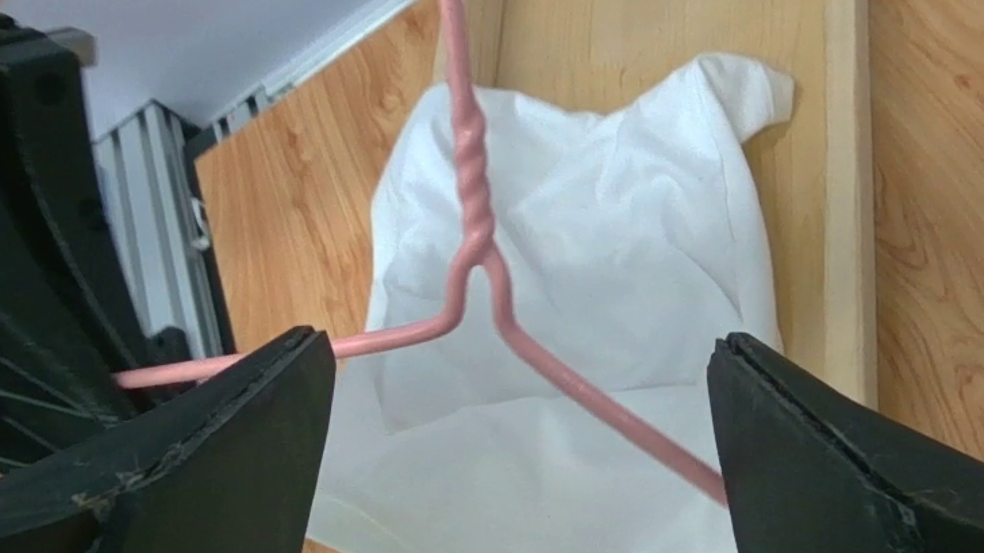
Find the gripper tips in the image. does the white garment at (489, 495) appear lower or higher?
lower
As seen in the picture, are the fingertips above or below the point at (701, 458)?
above
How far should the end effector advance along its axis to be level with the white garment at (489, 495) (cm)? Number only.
10
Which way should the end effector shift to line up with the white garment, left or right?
left
